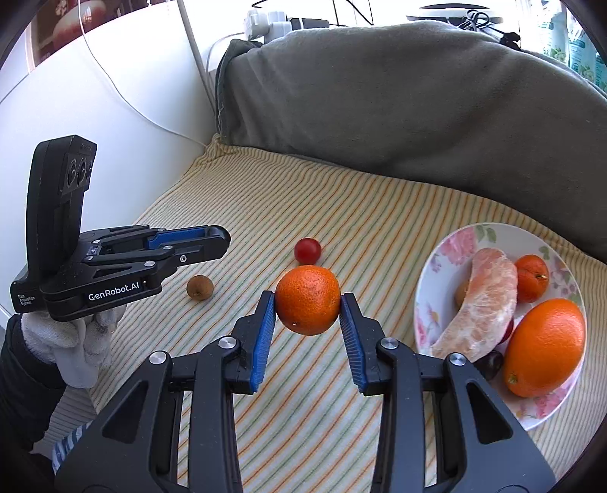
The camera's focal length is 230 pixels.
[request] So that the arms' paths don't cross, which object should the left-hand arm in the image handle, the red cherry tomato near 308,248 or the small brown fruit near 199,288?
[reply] the small brown fruit
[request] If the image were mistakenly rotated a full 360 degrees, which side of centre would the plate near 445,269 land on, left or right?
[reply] right
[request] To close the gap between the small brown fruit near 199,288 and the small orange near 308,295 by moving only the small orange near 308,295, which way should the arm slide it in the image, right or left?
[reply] left
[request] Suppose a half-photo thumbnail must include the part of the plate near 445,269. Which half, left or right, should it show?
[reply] right
